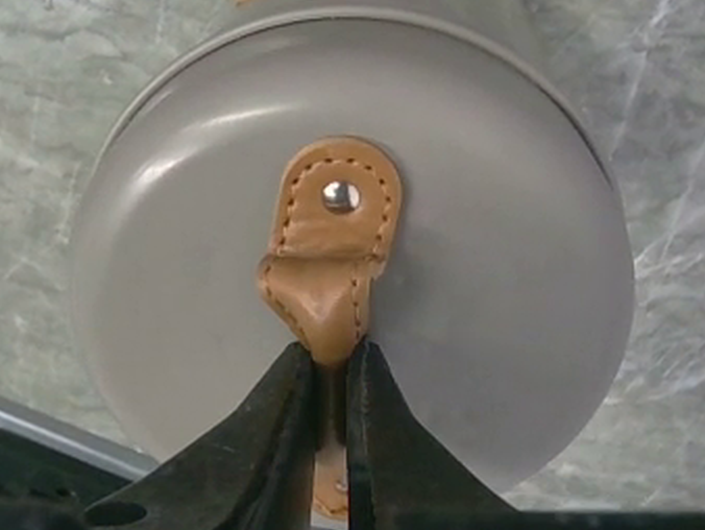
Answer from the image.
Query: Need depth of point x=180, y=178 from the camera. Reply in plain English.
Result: Relative to the camera, point x=180, y=178 sits at a depth of 13.5 centimetres.
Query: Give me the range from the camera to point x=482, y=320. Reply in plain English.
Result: Point x=482, y=320 is at a depth of 14.2 centimetres.
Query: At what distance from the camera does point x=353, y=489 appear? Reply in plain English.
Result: The z-distance from the camera to point x=353, y=489 is 8.1 centimetres.
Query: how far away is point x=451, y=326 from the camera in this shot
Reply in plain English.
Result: The depth of point x=451, y=326 is 14.2 centimetres.
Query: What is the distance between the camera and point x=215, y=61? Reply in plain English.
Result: The camera is separated from point x=215, y=61 by 13.8 centimetres.
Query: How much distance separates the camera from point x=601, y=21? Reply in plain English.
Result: The camera's distance to point x=601, y=21 comes out to 28.3 centimetres.
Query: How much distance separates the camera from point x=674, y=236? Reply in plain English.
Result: Looking through the camera, point x=674, y=236 is about 32.4 centimetres away.
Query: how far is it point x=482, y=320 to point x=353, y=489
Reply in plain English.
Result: The direct distance between point x=482, y=320 and point x=353, y=489 works out to 6.6 centimetres.
